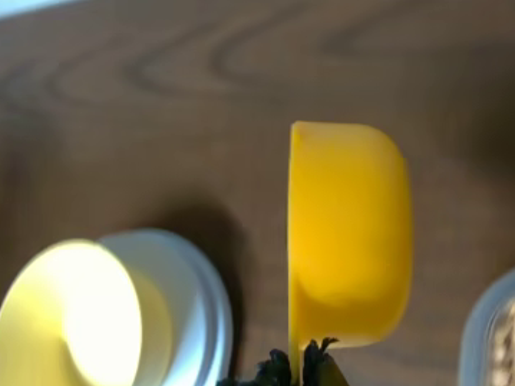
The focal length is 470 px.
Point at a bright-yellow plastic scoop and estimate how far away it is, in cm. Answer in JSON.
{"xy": [350, 208], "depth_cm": 10.2}
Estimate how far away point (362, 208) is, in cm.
10.2
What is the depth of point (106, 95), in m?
0.435
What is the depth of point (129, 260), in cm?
31.1
